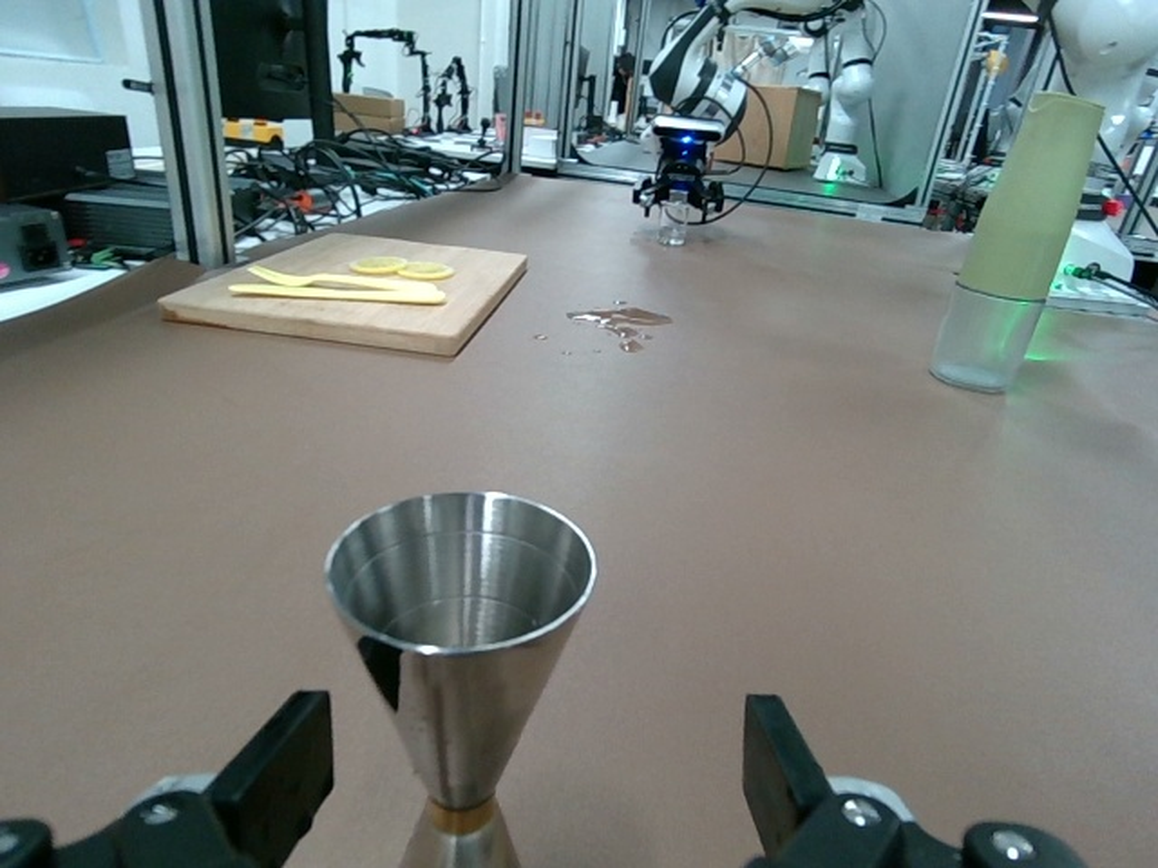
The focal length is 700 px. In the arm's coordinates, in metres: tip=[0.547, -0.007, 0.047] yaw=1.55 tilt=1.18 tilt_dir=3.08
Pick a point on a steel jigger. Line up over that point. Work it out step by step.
Steel jigger: pixel (462, 633)
Going straight down, the gripper lands at: (542, 706)
Error right in the image ≈ -0.017 m
Error up in the image ≈ -0.005 m, ignoring height (the point only appears above the landing spot because of the viewpoint)
Image right, in the arm's axes = (cos(yaw), sin(yaw)) = (cos(1.55), sin(1.55)) = (0.021, 1.000)
Image up, in the arm's axes = (-sin(yaw), cos(yaw)) = (-1.000, 0.021)
Move = error right × image right + error up × image up = -0.017 × (0.021, 1.000) + (-0.005) × (-1.000, 0.021) = (0.005, -0.017) m
Goal = tip + move = (0.547, -0.007) + (0.005, -0.017) = (0.552, -0.024) m
Distance to move = √(0.005² + (-0.017)²) = 0.018 m
Lined up to begin with (within 0.02 m)? 0.018 < 0.02, so yes
